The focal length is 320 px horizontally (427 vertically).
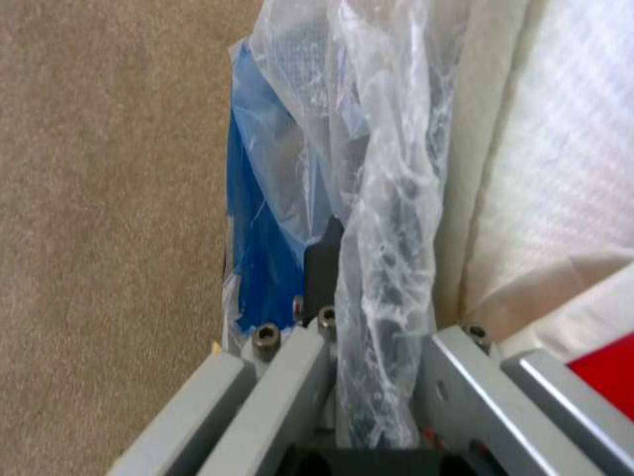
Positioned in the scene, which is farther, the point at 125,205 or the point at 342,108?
the point at 125,205

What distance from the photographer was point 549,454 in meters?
0.062

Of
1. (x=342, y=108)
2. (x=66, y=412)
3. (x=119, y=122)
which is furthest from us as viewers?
(x=119, y=122)

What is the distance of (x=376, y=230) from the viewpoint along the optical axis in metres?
0.091

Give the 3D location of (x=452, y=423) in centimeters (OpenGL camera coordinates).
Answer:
(3.6, -3.6, -8.4)

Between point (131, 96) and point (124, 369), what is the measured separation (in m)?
0.259

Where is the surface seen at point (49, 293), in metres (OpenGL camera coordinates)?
(-0.293, -0.043, -0.350)

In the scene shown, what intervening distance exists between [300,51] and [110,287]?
13.20 inches

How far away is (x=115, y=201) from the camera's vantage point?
0.387 m

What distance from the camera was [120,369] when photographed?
1.160 ft

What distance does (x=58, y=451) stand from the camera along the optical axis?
32.4 centimetres

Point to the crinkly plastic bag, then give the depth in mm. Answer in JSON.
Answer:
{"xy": [389, 219], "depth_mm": 91}

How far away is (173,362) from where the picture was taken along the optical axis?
36.8 centimetres

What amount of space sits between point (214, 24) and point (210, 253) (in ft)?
0.834

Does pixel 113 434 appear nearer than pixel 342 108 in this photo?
No

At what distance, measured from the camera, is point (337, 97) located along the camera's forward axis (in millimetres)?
129

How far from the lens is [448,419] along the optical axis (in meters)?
0.085

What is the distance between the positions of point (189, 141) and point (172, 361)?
0.697ft
